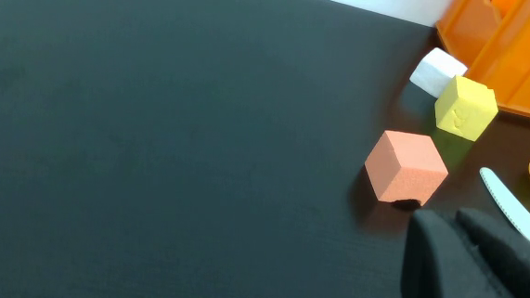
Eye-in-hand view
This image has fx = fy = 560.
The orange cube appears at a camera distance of 15.2 in.
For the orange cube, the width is 2.3 in.
